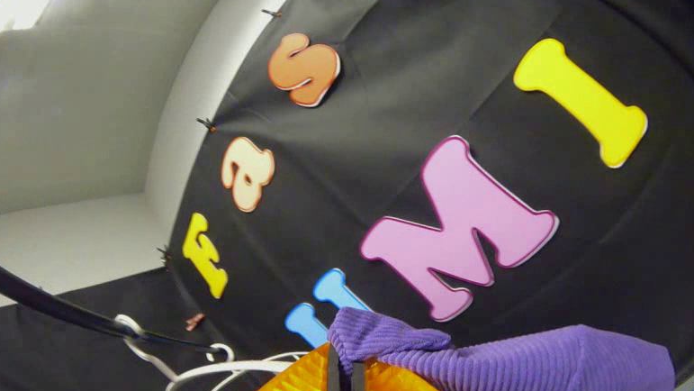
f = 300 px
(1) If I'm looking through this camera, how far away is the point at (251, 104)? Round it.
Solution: 32 in
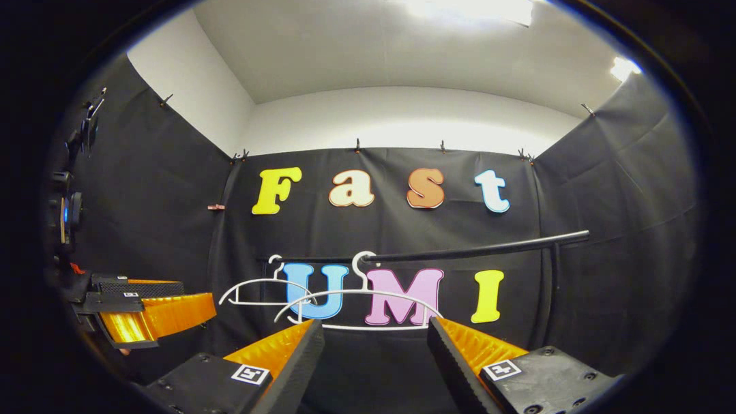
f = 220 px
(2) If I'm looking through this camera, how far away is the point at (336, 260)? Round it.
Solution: 19 in
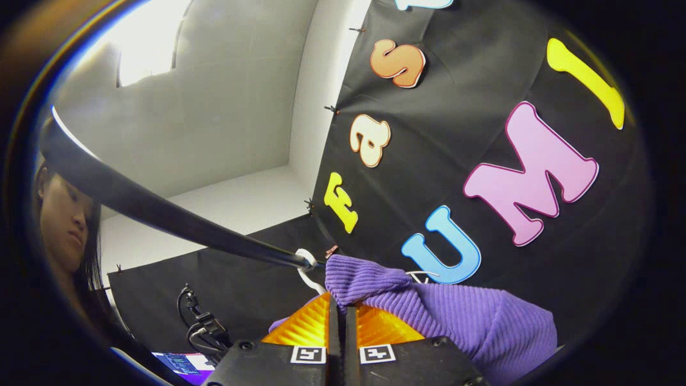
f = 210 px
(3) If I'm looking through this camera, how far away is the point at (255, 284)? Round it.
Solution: 48 in
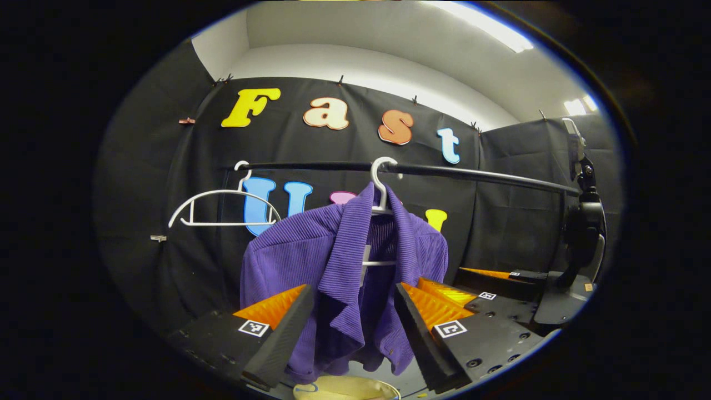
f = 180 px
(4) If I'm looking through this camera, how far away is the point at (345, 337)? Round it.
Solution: 8 in
